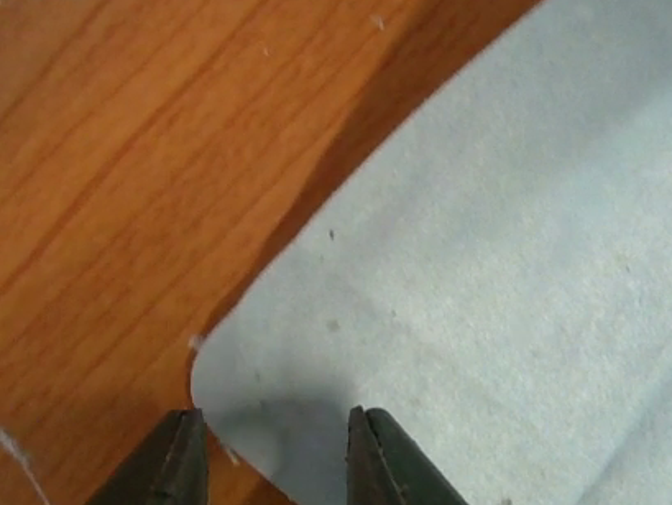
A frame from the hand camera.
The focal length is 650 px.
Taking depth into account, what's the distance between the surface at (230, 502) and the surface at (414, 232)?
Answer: approx. 5.0 centimeters
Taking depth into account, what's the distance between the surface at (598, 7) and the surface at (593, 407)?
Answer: approx. 6.5 centimeters
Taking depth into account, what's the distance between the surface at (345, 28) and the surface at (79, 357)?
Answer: approx. 6.6 centimeters
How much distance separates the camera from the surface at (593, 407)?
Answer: approx. 10.9 centimeters
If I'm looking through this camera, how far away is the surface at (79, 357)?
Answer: approx. 9.5 centimeters
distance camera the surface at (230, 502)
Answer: approx. 9.9 centimeters
